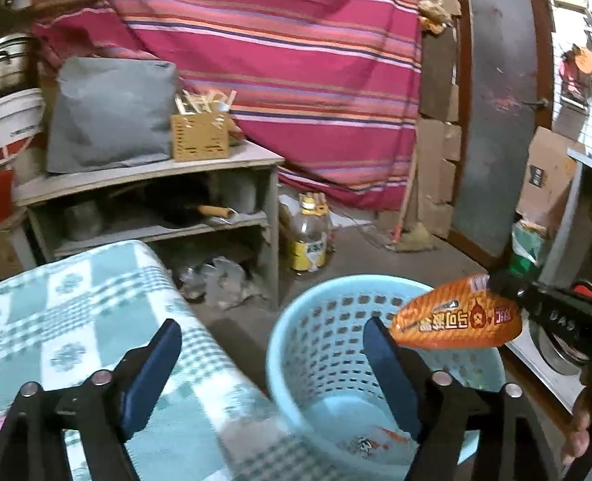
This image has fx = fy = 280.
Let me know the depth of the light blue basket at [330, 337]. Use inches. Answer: 14.1 inches.
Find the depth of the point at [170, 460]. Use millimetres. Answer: 145 millimetres.
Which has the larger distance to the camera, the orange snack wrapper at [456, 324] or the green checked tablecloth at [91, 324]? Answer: The green checked tablecloth.
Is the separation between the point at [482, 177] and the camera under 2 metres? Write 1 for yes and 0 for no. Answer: 1
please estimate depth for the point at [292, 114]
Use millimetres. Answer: 1062 millimetres.
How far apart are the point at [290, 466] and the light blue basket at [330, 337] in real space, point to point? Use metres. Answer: 0.215 metres.
